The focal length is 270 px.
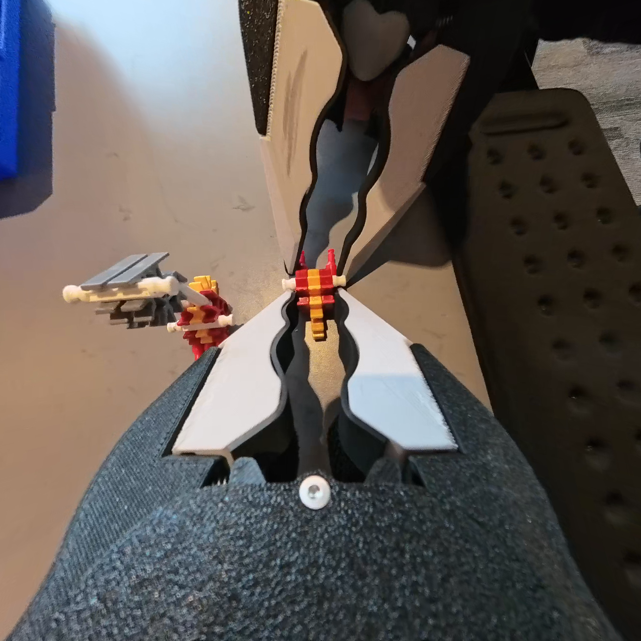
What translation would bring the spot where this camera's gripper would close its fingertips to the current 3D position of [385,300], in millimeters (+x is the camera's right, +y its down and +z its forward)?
(37, 4, 2)

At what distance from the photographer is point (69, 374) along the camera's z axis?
0.485 ft

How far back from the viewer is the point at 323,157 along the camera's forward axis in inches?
6.81

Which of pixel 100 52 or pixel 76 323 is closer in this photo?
pixel 76 323

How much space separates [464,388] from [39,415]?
205mm

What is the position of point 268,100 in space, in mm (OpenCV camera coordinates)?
(-20, -84, 103)

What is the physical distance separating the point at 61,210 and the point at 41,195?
1.8 centimetres

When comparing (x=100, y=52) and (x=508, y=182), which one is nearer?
(x=508, y=182)

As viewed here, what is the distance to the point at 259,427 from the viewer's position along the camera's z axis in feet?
0.219

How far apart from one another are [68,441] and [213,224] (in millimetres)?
141

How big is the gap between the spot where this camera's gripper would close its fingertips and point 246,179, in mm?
90

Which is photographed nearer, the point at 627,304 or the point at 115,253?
the point at 627,304

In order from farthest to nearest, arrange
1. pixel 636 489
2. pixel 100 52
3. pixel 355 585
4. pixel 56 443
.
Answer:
pixel 100 52 → pixel 56 443 → pixel 636 489 → pixel 355 585

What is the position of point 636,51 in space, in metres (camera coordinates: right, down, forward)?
(1.262, -1.076, 1.075)

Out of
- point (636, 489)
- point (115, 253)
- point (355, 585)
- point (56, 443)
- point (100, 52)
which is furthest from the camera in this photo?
point (100, 52)

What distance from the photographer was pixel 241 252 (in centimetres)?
16.1

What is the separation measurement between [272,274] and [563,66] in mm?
1663

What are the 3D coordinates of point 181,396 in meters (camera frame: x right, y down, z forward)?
(-0.039, 0.021, 0.075)

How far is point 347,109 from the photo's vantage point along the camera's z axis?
0.139 m

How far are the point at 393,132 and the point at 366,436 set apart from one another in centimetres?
11.2

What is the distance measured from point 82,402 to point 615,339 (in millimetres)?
270

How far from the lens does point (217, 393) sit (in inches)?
3.01

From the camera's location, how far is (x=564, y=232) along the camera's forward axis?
139 mm

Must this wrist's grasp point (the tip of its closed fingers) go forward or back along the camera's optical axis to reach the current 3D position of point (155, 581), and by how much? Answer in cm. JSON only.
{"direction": "back", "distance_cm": 11.1}

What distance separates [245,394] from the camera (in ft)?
0.249

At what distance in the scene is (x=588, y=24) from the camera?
17.6cm

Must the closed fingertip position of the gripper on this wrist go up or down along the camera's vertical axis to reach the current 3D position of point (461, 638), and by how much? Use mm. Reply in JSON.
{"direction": "down", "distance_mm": 58}
